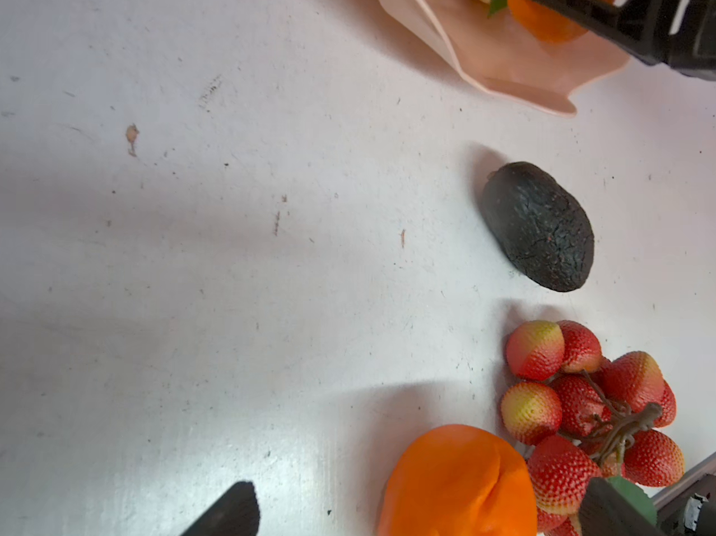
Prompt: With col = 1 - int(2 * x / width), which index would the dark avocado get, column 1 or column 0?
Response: Column 0.

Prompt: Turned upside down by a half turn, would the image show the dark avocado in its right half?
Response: No.

